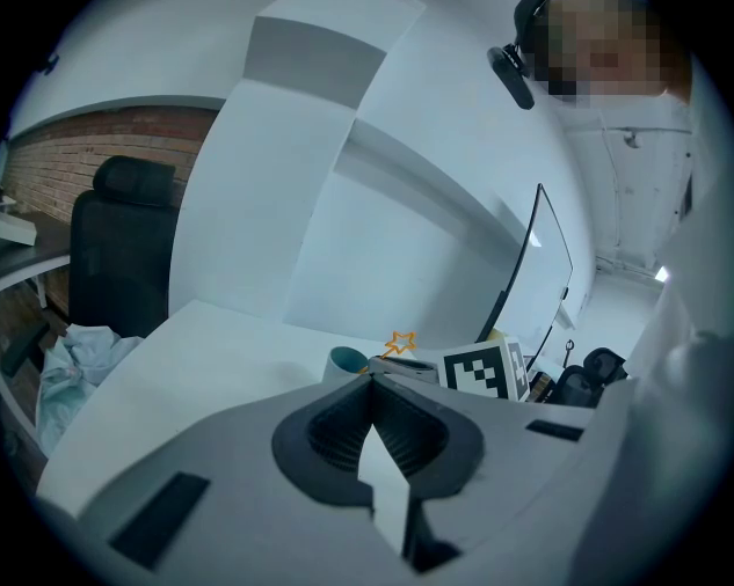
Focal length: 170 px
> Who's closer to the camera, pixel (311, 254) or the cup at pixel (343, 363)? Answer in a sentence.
The cup at pixel (343, 363) is in front.
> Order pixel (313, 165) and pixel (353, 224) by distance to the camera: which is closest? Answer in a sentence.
Pixel (313, 165) sits closer.
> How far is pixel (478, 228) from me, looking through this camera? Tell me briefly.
About 34.4 in from the camera.
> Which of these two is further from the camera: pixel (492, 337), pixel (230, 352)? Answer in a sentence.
Pixel (492, 337) is the more distant one.
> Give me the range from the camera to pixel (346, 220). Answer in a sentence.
Pixel (346, 220) sits about 26.1 in away.
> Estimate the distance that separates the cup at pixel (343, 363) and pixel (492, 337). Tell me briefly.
Roughly 27.0 in in a straight line.
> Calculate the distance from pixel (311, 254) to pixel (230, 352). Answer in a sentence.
That's roughly 18.0 in.
